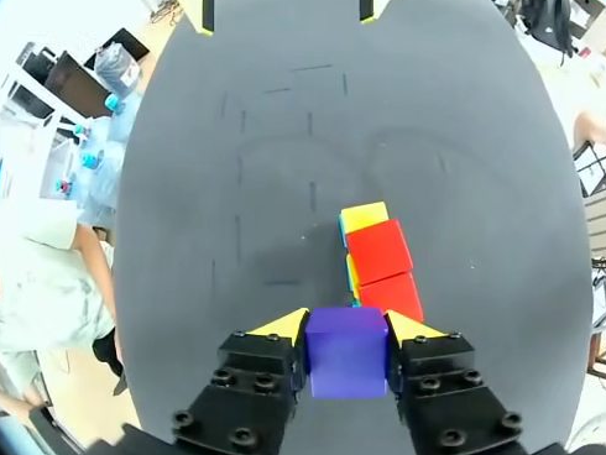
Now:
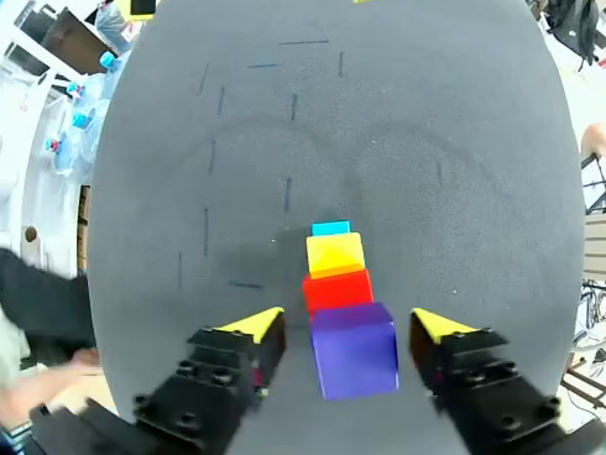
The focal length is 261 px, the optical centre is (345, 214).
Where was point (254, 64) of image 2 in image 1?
[269, 89]
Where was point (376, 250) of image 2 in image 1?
hidden
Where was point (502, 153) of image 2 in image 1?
[496, 144]
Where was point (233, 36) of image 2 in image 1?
[246, 66]
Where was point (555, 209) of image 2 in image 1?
[553, 187]
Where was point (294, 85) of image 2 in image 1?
[308, 105]
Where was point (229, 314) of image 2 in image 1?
[262, 317]
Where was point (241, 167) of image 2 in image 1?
[268, 178]
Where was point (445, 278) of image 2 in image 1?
[463, 259]
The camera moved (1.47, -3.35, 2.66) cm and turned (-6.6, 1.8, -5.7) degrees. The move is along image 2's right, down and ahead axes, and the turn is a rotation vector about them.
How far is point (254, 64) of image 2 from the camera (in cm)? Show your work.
Match in image 1: (269, 89)
Lens distortion: too large to triangulate
Depth by eye ≈ 24.8 cm
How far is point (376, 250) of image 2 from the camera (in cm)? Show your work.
Match in image 1: hidden, so can't triangulate
Depth by eye ≈ 23.5 cm
